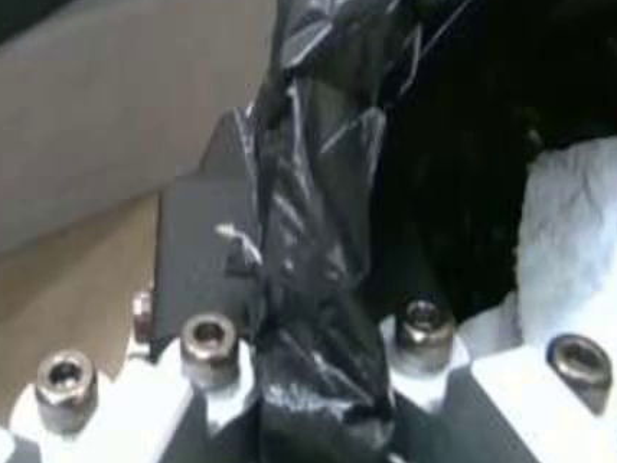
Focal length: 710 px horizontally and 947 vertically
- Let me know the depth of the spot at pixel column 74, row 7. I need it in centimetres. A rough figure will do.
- About 45 cm
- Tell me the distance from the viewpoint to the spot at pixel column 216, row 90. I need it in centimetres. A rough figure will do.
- About 57 cm
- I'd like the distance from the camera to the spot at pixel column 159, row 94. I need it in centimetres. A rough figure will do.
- About 53 cm
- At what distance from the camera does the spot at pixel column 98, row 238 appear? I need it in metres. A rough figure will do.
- About 0.56 m
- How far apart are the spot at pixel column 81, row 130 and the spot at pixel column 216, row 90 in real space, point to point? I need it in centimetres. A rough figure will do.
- About 12 cm
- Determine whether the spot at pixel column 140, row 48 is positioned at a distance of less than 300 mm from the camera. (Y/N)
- N
